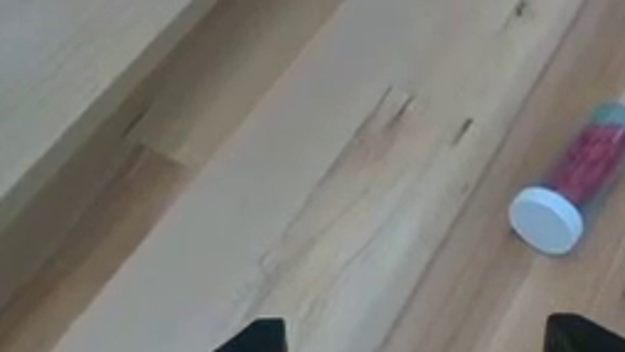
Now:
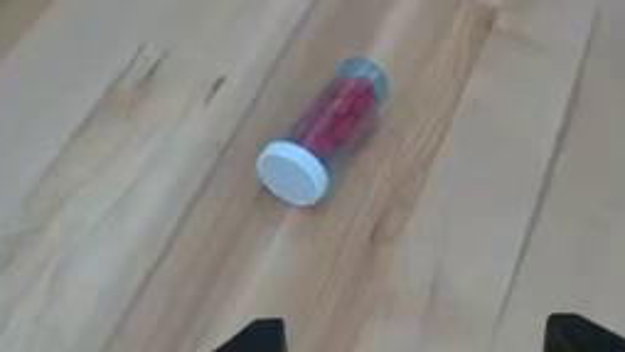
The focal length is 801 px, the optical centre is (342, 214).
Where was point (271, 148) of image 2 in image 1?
[525, 194]
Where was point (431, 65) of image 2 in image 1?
out of view
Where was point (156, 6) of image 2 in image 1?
[403, 48]
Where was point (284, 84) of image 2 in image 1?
[531, 128]
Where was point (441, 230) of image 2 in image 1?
out of view
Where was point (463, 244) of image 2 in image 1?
out of view
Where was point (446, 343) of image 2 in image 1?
out of view
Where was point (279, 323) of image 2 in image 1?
on the gripper
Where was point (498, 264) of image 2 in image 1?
out of view
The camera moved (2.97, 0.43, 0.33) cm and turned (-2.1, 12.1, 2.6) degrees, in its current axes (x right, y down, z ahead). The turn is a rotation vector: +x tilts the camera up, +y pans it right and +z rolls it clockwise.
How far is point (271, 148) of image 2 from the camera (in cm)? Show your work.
In image 1: (525, 194)
Lens distortion: small
Corrected for the turn = (525, 194) rotated by (2.1, -12.1, -2.6) degrees = (351, 161)
Shift in x = 351 − 271 = 80 px
Pixels from centre = 351 − 342 = 9 px
Depth = (focal length × move right − pixels from centre × move ahead) / shift = (801 × 2.97 − 9 × 0.33) / 80 = (2378.97 − 2.97) / 80 = 2376 / 80 = 29.7 cm
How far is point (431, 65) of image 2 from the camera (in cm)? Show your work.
In image 1: out of view, so can't triangulate
Depth by eye ≈ 35.1 cm
